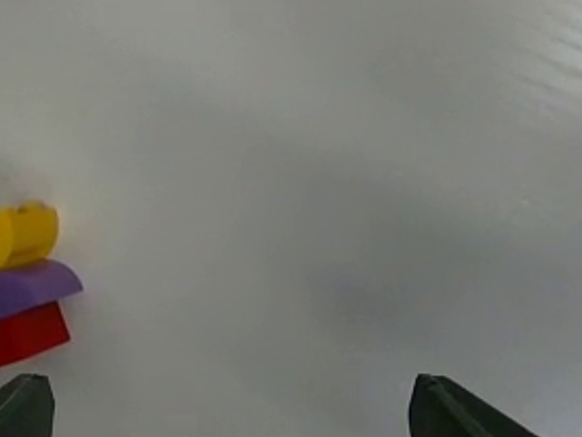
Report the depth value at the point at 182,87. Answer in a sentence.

Relative to the camera, the point at 182,87 sits at a depth of 32.8 cm.

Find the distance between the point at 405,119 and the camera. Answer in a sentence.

The distance from the camera to the point at 405,119 is 29.8 cm.

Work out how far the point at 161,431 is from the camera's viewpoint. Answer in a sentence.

The estimated depth of the point at 161,431 from the camera is 34.9 cm.

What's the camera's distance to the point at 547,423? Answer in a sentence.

The point at 547,423 has a depth from the camera of 29.1 cm.

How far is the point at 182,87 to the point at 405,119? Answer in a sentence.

Measured in 3D, the distance from the point at 182,87 to the point at 405,119 is 9.0 cm.

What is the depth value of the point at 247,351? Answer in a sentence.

The point at 247,351 is at a depth of 33.0 cm.

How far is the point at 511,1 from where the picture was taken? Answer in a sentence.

The camera depth at the point at 511,1 is 28.1 cm.

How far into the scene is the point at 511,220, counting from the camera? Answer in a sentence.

From the lens, the point at 511,220 is about 28.9 cm away.

